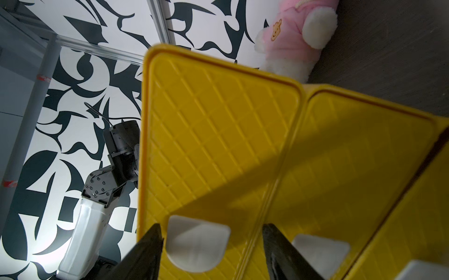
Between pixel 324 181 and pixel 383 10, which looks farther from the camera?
pixel 383 10

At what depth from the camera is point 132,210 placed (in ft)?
2.290

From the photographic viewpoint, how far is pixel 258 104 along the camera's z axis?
7.3 cm

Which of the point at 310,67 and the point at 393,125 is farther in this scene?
the point at 310,67

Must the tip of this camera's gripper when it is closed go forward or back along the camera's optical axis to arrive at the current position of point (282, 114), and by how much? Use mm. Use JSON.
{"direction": "back", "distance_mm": 20}

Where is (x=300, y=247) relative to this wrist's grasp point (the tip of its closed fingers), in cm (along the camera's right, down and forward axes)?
(5.2, 1.1, 0.3)

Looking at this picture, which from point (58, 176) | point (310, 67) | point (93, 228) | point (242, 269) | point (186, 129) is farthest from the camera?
point (58, 176)

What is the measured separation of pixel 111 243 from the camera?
67.1 centimetres

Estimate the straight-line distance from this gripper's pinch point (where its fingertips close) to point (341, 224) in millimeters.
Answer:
76

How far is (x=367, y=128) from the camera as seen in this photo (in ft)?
0.254

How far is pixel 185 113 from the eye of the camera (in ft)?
0.242

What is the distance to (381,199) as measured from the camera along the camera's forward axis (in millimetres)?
91

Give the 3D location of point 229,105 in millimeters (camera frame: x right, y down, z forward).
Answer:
(6, -16, 73)

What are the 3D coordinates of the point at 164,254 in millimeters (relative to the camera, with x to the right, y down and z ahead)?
(-33, 68, 101)

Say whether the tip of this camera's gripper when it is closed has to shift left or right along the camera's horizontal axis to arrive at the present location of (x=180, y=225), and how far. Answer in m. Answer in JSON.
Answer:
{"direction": "left", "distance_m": 0.021}

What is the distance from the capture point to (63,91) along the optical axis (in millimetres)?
704

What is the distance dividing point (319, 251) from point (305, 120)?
0.262ft

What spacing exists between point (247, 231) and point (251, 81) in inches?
3.21

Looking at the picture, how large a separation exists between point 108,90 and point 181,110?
84.7cm

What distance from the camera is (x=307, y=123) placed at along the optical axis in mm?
76

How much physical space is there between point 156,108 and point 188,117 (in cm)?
1.5

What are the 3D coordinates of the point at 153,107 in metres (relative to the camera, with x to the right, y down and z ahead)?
(-0.029, -0.015, 0.073)

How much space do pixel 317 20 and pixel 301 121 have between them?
256 millimetres

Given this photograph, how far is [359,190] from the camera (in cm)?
8.9

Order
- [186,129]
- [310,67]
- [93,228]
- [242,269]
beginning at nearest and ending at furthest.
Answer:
[186,129] < [242,269] < [310,67] < [93,228]

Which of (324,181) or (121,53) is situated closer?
(324,181)

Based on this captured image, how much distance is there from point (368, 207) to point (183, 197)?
0.109 m
